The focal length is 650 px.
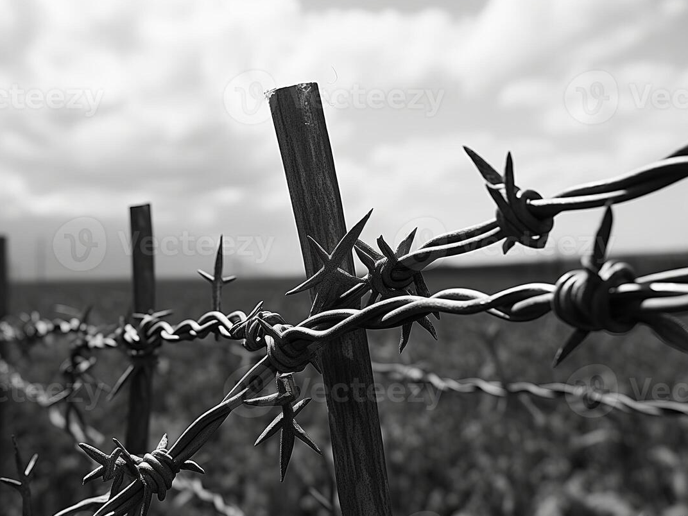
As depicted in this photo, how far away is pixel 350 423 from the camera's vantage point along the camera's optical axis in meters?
1.05

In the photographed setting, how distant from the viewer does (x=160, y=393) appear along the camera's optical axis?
692 cm

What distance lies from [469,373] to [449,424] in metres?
1.55

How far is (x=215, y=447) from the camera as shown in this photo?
5224 mm

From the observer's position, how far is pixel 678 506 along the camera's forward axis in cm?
451

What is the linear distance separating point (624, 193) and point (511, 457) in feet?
15.8

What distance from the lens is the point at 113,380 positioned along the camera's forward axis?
694 cm

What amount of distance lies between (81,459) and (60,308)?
350 cm

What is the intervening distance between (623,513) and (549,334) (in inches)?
235

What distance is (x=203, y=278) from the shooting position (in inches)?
53.4

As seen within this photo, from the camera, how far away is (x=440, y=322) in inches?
495

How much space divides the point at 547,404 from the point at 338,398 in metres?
5.70

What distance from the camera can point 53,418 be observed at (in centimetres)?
199

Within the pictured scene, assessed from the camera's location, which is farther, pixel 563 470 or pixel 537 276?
pixel 537 276

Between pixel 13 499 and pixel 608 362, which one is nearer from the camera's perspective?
pixel 13 499

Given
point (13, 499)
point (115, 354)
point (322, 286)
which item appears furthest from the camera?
point (115, 354)

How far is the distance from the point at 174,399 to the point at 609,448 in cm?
403

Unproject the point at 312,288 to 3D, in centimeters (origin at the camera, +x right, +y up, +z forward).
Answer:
(-5, -5, 108)

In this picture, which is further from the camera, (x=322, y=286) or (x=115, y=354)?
(x=115, y=354)

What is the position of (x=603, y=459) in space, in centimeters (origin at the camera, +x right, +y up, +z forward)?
(217, -169, 563)

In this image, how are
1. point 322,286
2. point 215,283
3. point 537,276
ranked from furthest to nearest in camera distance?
1. point 537,276
2. point 215,283
3. point 322,286

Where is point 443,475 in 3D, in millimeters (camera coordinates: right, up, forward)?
(764, -1683, 5076)

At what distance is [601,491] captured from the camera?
485cm
